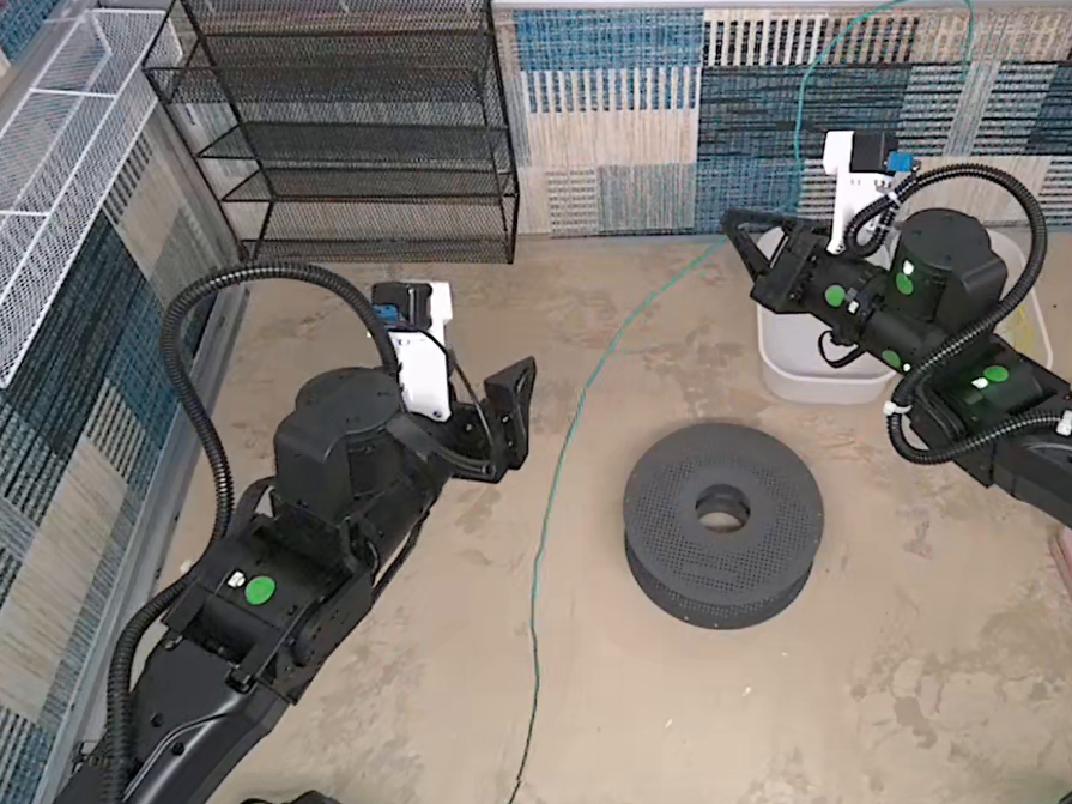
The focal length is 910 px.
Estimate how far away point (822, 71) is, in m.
1.096
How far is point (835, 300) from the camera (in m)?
0.663
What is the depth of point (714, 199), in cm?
123.9
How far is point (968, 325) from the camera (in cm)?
58.2
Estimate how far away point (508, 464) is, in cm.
62.7
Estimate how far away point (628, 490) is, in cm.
92.3
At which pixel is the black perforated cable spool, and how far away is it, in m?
(752, 574), 0.861 m
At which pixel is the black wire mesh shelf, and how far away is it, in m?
(322, 127), 1.127 m
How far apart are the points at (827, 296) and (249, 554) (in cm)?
41.7
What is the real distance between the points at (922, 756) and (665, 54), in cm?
78.7
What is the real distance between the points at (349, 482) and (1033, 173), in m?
1.043
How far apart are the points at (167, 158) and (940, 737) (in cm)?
105.7
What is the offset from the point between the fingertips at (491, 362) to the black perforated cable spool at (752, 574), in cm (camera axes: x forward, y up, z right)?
16.2, -20.7, 22.2
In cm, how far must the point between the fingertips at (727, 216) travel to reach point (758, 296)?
9.8
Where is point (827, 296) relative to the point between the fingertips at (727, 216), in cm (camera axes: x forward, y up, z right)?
-7.8, -6.9, 6.5
